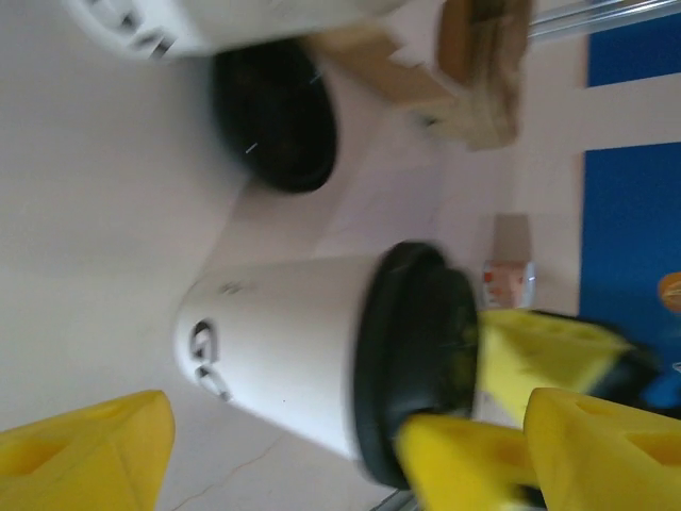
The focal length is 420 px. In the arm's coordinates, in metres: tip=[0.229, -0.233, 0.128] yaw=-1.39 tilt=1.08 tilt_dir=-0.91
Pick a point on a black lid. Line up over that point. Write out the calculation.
Black lid: pixel (417, 338)
Spot straight below the gripper: (75, 346)
Gap right in the image ≈ 0.037 m
Gap up in the image ≈ 0.008 m
Image right, in the arm's axes = (cos(yaw), sin(yaw)) = (cos(-1.39), sin(-1.39)) = (0.180, -0.984)
Image up, in the arm's axes = (-sin(yaw), cos(yaw)) = (0.984, 0.180)
Move = gap right · image right + gap up · image up = 0.037 · (0.180, -0.984) + 0.008 · (0.984, 0.180) = (0.015, -0.035) m
New position = tip + move = (0.229, -0.233) + (0.015, -0.035) = (0.244, -0.268) m
Distance to move = √(0.015² + (-0.035)²) = 0.038 m
Already lined up (within 0.02 m)? 0.038 ≥ 0.02, so no
